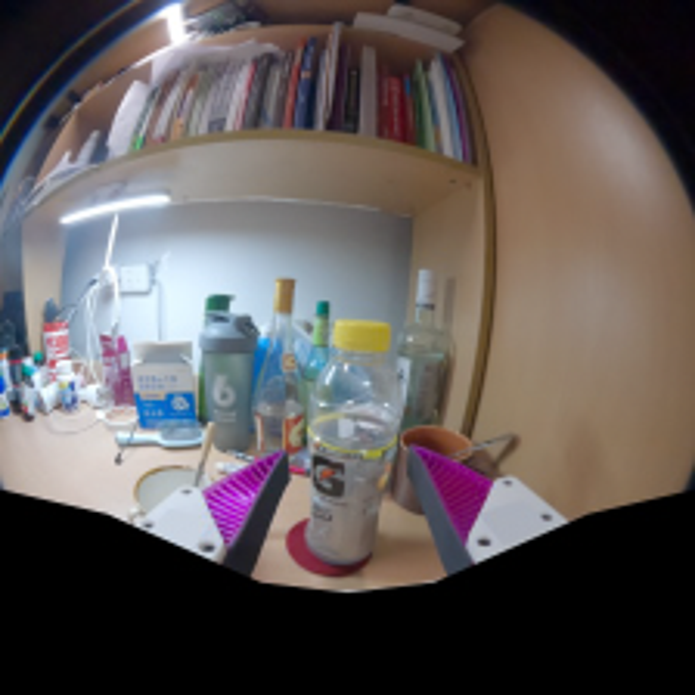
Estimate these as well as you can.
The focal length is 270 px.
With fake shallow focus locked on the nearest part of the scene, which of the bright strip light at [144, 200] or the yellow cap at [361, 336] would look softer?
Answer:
the bright strip light
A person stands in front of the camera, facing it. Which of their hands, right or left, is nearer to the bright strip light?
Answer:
right
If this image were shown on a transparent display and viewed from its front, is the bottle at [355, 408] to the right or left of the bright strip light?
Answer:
right
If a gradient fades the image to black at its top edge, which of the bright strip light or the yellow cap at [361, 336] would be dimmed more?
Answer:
the bright strip light
